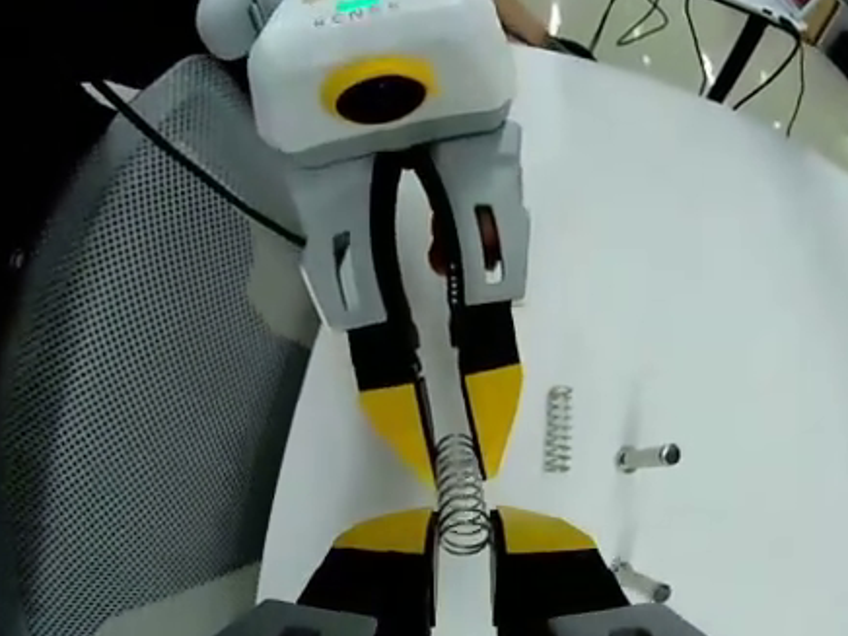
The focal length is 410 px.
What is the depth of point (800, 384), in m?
0.252
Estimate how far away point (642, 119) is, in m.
0.347
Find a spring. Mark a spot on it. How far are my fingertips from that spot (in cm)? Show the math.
Where the fingertips would meet: pixel (459, 524), depth ≈ 12.5 cm
Spring: pixel (557, 446), depth ≈ 23.9 cm
Forward = object depth - fingertip depth = 23.9 - 12.5 = 11.4 cm
Right of the fingertips ≈ 6.3 cm
Down from the fingertips ≈ 0.6 cm
Total distance = √(forward² + right² + down²) = √(11.4² + 6.3² + 0.6²) = 13.0 cm
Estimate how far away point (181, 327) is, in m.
0.200
